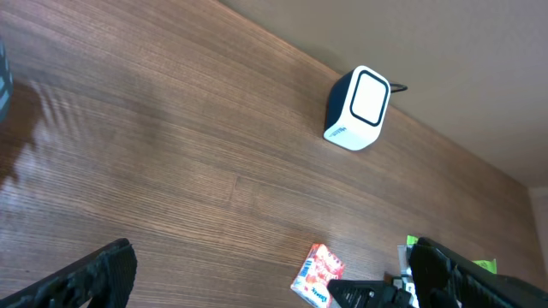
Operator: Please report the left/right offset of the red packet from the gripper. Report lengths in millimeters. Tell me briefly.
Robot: I'd say 69 mm to the right.
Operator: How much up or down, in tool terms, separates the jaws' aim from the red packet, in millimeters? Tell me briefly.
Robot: Offset is 250 mm down.
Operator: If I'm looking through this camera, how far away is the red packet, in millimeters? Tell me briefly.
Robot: Its depth is about 397 mm.
